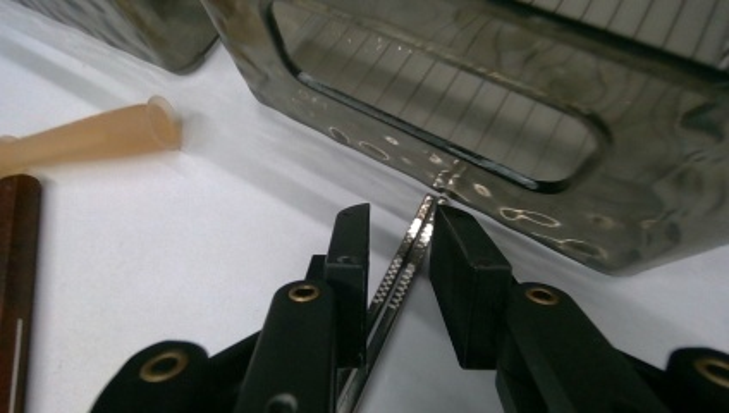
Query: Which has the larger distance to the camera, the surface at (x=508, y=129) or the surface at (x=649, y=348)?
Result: surface at (x=649, y=348)
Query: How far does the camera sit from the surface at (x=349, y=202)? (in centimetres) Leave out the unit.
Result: 13.4
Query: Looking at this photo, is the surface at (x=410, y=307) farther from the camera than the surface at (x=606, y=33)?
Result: Yes
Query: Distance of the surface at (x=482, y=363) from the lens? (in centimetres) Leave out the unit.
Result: 7.3
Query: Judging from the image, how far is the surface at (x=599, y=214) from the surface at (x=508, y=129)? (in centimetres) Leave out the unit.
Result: 3.1
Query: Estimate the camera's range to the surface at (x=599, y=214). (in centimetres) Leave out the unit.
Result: 8.9
